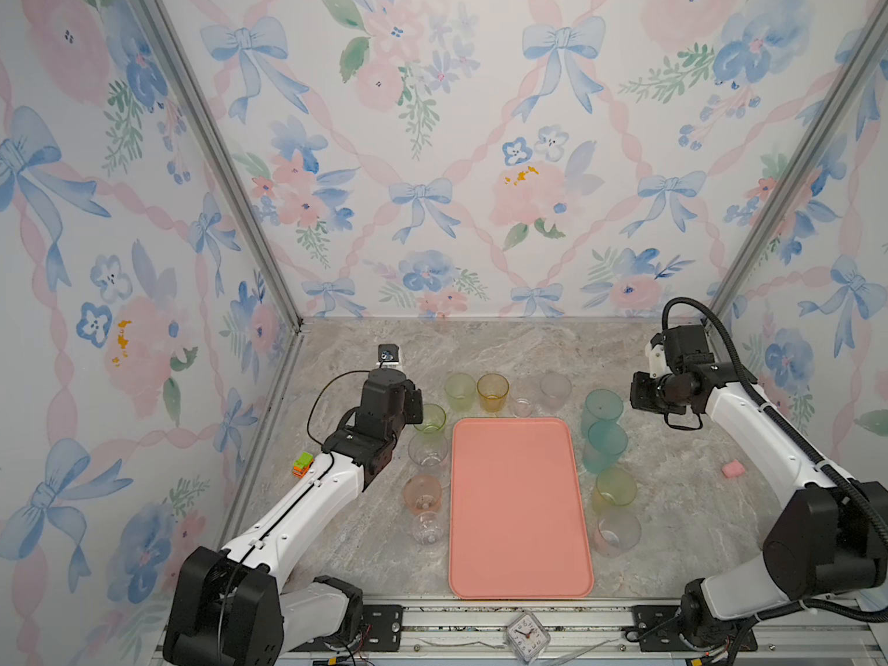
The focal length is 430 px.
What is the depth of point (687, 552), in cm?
84.5
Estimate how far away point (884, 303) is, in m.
0.740
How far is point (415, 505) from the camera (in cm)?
89.5
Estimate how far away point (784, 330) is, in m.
0.992
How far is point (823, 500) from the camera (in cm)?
43.7
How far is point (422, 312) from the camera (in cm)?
126.7
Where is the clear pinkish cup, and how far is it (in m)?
(618, 532), 0.865 m
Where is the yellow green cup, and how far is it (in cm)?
(619, 488), 83.7 cm
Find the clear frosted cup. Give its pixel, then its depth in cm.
(523, 401), 106.1 cm
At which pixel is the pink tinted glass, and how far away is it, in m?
(421, 492), 0.887 m
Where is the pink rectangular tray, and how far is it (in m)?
(518, 530), 0.856 m
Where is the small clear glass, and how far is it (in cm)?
(428, 529), 86.8 cm
